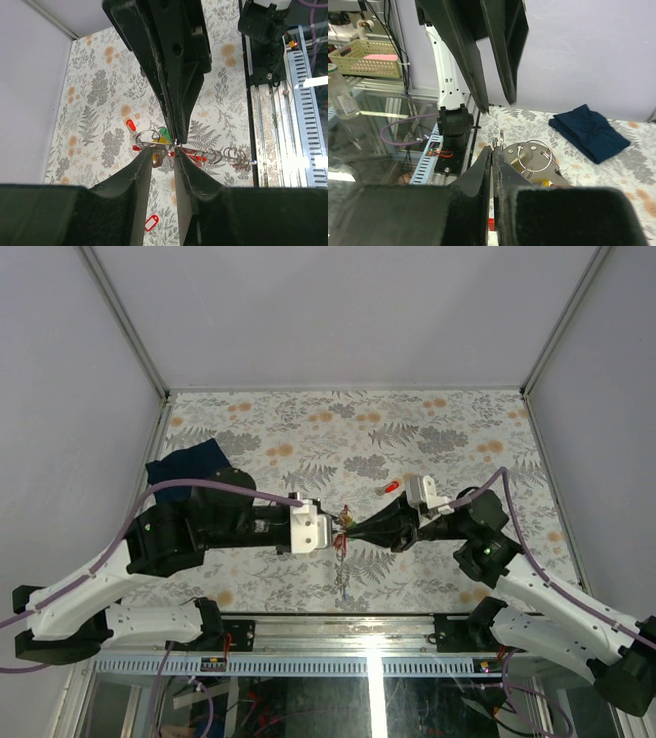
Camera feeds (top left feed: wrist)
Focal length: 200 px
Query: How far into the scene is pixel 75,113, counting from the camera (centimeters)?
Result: It's 74.9 cm away.
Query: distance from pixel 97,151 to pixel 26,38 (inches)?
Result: Just about 20.0 in.
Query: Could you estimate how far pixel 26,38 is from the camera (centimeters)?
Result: It's about 73.0 cm away.
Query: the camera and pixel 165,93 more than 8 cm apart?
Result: Yes
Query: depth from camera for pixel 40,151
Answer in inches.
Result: Approximately 29.3 in.
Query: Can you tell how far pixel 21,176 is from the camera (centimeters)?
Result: Estimated at 67.4 cm.
